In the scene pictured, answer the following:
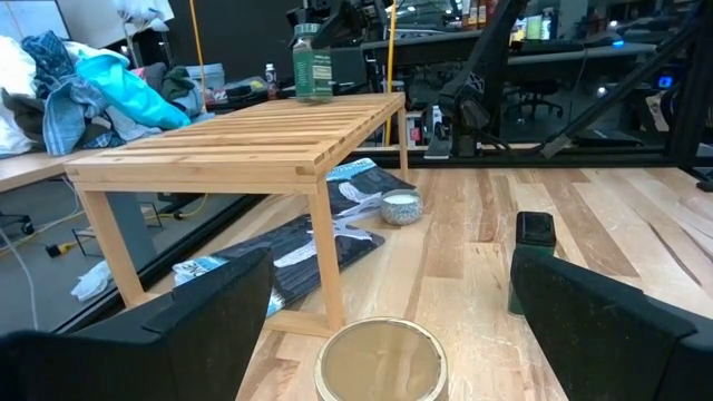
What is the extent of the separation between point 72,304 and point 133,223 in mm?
565

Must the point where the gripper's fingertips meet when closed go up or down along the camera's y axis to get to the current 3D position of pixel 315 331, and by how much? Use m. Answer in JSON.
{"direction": "down", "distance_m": 0.100}

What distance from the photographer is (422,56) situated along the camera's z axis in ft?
3.544

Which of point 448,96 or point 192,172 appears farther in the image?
point 448,96

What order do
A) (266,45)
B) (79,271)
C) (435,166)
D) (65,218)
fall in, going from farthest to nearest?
(266,45)
(65,218)
(79,271)
(435,166)

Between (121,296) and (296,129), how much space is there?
0.265 metres

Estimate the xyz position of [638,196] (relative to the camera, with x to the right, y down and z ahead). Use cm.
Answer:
(41.5, -1.1, 53.0)

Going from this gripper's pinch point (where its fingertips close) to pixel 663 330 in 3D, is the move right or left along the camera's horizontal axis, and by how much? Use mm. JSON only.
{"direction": "right", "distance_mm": 40}

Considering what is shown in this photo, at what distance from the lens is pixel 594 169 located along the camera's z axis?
0.646 m

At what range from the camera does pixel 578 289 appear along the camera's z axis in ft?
0.256

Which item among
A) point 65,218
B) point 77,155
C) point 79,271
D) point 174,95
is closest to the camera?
point 77,155

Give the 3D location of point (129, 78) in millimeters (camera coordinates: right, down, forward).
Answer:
(-738, -402, 1144)

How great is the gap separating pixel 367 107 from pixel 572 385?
0.431 metres

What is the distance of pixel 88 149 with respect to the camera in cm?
105.3

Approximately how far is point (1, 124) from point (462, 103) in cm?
125.9

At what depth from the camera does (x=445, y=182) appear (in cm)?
66.5

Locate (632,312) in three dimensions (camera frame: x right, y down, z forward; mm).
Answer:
(50, 20, 65)

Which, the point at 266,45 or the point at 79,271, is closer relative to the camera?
the point at 79,271

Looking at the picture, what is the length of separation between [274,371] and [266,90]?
208.4 centimetres

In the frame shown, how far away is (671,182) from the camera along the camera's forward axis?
56.3cm

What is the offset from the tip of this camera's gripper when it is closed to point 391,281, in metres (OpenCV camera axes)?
(0.025, 0.068, 0.294)

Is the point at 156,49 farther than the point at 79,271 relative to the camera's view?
Yes

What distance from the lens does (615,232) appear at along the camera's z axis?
1.468 feet

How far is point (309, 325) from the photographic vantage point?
1.117 ft

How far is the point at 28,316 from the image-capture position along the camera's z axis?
1596mm

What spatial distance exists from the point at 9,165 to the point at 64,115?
18.8 centimetres

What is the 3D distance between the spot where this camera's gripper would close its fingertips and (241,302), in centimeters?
4.7
